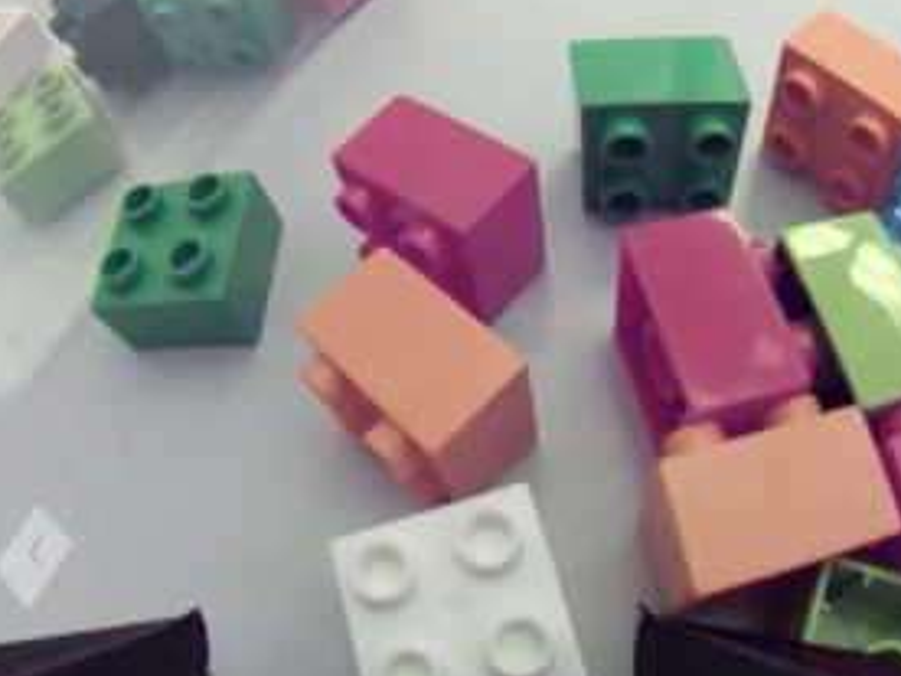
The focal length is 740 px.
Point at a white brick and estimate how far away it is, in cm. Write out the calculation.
Location: (458, 609)
Endpoints: (350, 642), (561, 582)
Size in the image = √((561 − 350)² + (642 − 582)²) = 219 px
Physical size ≈ 3.2 cm
Depth = focal length × physical size / size in the image = 740 × 3.2 / 219 = 10.8 cm
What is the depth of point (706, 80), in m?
0.11
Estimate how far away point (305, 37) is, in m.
0.17
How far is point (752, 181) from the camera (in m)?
0.14
